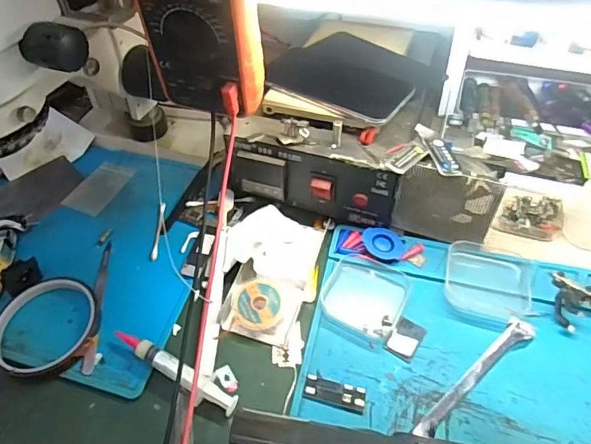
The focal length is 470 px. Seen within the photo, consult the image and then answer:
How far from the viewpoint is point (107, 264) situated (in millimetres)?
440

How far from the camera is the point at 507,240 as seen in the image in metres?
0.46

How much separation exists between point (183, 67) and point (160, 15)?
0.146 ft

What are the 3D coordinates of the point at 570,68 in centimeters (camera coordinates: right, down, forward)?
(29.3, -16.8, 51.2)

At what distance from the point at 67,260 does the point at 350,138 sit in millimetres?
290

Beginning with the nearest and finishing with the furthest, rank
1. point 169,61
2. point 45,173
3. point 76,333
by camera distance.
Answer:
point 169,61 < point 76,333 < point 45,173

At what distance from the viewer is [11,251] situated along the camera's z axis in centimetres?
44.5

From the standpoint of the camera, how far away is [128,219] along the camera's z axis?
1.549ft

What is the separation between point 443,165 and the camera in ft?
1.26

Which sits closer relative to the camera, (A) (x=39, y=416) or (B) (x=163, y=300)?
(A) (x=39, y=416)

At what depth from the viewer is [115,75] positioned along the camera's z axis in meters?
0.41

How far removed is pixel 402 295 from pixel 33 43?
1.116ft

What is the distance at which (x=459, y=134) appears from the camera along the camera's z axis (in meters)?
0.56

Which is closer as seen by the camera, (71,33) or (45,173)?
(71,33)

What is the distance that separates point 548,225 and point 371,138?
18.9cm

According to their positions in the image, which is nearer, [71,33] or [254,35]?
[71,33]

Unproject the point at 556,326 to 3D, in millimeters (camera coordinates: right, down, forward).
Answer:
(201, 78, 398)

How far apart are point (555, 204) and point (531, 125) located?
115 mm

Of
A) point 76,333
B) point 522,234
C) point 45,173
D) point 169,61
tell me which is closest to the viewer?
point 169,61

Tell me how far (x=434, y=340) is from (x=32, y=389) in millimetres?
312

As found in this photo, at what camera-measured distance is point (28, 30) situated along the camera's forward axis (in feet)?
0.95

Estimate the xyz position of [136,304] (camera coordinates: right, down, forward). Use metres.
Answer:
(-0.141, 0.070, 0.412)

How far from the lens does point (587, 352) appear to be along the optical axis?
1.266 feet
